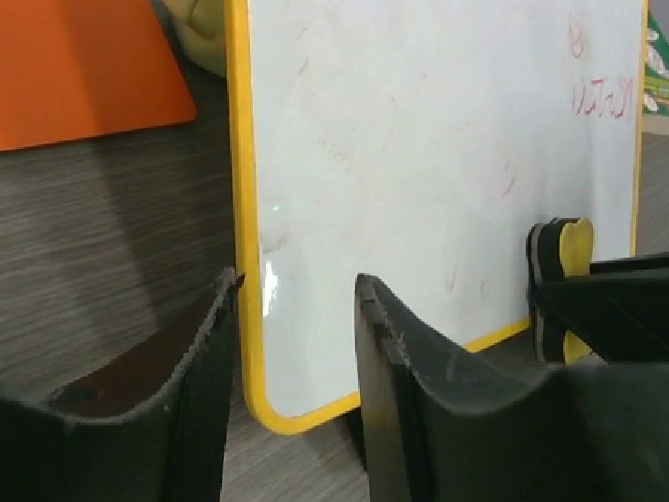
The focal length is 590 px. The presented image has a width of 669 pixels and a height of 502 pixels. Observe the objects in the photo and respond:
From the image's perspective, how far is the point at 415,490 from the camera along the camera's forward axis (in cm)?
7.7

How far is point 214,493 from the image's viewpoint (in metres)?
0.112

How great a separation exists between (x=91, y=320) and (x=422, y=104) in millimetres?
149

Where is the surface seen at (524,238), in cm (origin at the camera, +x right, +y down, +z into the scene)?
(9.3, -0.7, 29.1)

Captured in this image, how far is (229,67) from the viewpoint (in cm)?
17.2

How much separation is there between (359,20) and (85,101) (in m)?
0.118

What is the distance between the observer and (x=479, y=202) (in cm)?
26.2

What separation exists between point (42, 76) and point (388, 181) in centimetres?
14.5

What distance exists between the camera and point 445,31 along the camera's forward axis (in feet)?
0.761

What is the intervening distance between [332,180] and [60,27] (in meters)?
0.141

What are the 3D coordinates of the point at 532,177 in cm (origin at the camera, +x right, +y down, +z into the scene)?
(9.8, -3.7, 29.0)

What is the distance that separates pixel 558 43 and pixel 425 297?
0.151 meters

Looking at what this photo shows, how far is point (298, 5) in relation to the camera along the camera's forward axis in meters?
0.182

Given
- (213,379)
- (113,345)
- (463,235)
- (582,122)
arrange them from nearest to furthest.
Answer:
(213,379) → (113,345) → (463,235) → (582,122)

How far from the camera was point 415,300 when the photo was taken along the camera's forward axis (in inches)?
9.44

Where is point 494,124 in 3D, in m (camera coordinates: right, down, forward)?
(0.072, -0.058, 0.263)

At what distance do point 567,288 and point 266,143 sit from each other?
17.2 centimetres

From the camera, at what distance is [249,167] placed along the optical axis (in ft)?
0.580

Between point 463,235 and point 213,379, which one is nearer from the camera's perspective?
point 213,379

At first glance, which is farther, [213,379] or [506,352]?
[506,352]

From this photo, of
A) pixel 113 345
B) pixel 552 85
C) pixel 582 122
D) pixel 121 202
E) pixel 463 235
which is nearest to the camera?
pixel 113 345

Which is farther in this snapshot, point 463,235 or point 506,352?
point 506,352

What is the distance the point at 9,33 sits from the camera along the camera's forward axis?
224 millimetres
